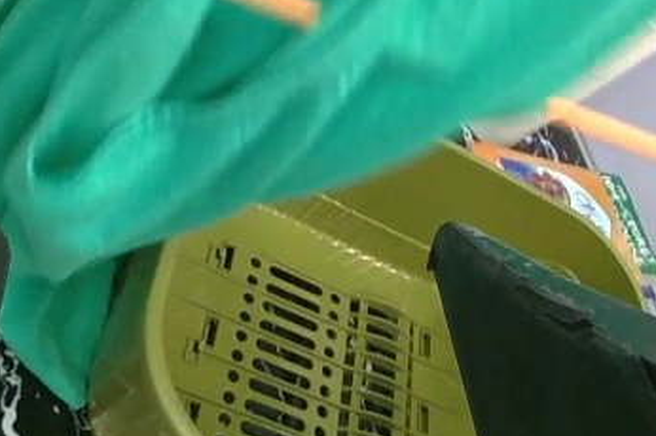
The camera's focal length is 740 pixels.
1. which way to nudge the arm for the green cloth @ (107,107), left or right
(A) right (B) left
(B) left
2. How far ahead of the fingertips is the green cloth @ (107,107), measured along the gripper's pointing direction?
(A) 5 centimetres (B) 17 centimetres (C) 8 centimetres (D) 11 centimetres
(C) 8 centimetres
